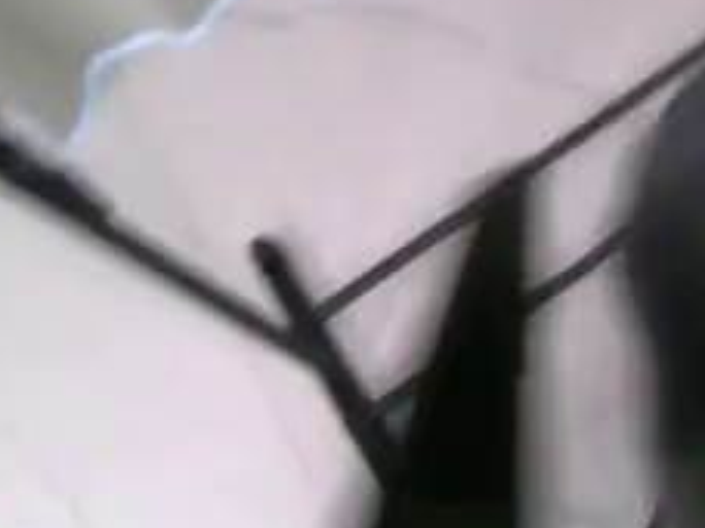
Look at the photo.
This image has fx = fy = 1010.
What distance is the spot at pixel [589, 35] from the camera at?
Answer: Approx. 1.21 m
which one closer to camera, the spot at pixel [106, 69] or the spot at pixel [487, 75]?
Answer: The spot at pixel [487, 75]
For this image, determine the depth of the spot at pixel [205, 128].
Answer: Approx. 1.36 m
Range to the spot at pixel [267, 205]?
Answer: Approx. 1.29 m
What distance is there between the spot at pixel [171, 402] and the spot at pixel [106, 69]?
Answer: Approx. 0.50 m
Depth estimate for the spot at pixel [381, 174], please.
Answer: Approx. 1.24 m
please estimate depth for the spot at pixel [171, 402]
Answer: Approx. 1.23 m
How far does the spot at pixel [589, 35] sit from the spot at pixel [267, 205]?
Answer: Approx. 0.45 m
